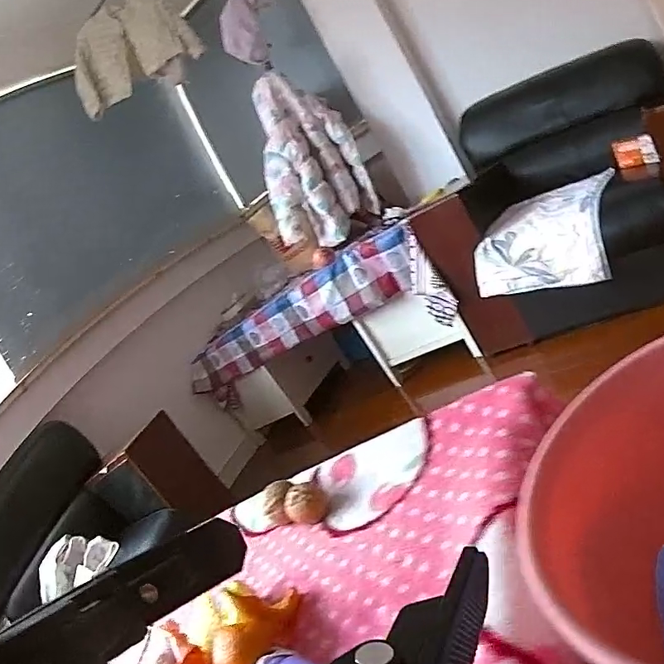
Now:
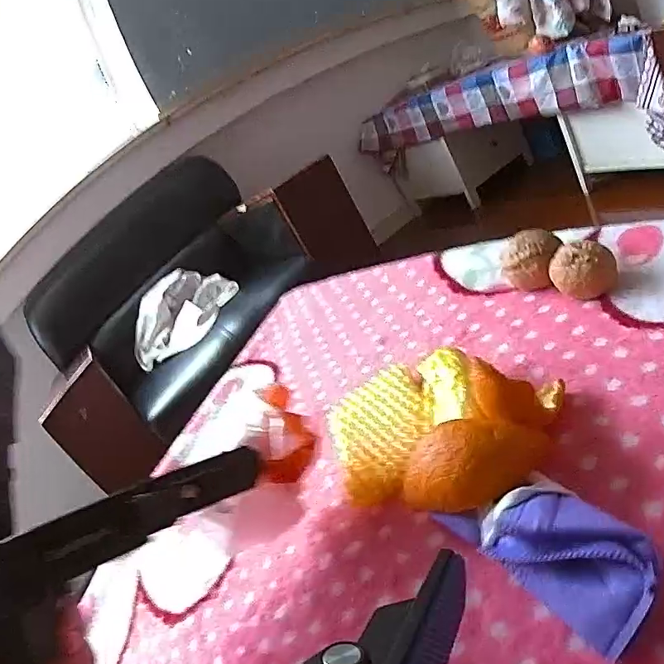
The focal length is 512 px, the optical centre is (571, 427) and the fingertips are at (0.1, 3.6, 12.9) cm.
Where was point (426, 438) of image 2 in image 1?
[214, 638]
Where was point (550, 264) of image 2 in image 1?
[285, 506]
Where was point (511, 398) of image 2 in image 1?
[255, 605]
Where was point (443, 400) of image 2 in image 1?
[226, 613]
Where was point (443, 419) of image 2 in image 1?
[225, 625]
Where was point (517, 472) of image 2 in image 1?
[265, 648]
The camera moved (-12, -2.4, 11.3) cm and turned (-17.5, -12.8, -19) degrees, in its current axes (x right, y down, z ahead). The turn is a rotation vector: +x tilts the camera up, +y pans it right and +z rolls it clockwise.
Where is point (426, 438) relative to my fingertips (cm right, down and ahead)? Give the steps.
Match in image 1: (214, 638)
Lens distortion: too large to triangulate
Estimated depth ≈ 18.5 cm
Right of the camera ≈ -5.4 cm
Down from the camera ≈ 0.4 cm
From the fingertips = (right, down, depth) − fingertips = (-5.4, 0.4, 18.5) − (0.1, 3.6, 12.9) = (-5.5, -3.2, 5.6) cm
If I closed now, would that point be between the fingertips? no
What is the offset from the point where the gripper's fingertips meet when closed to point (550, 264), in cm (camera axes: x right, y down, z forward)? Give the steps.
Match in image 1: (285, 506)
Lens distortion: too large to triangulate
Estimated depth ≈ 27.5 cm
Right of the camera ≈ -1.2 cm
Down from the camera ≈ -9.1 cm
From the fingertips = (right, down, depth) − fingertips = (-1.2, -9.1, 27.5) − (0.1, 3.6, 12.9) = (-1.3, -12.7, 14.6) cm
If I closed now, would that point be between the fingertips? no
